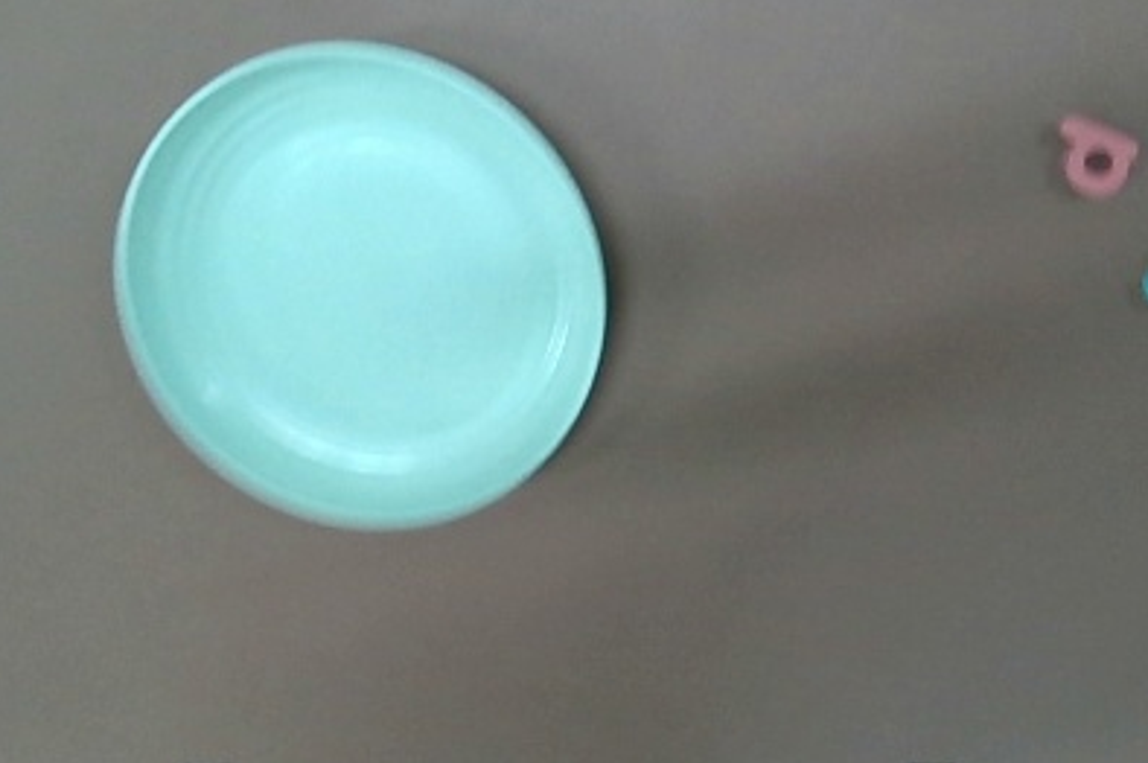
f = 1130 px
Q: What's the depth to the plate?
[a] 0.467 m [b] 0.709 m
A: a
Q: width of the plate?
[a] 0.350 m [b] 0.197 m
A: b
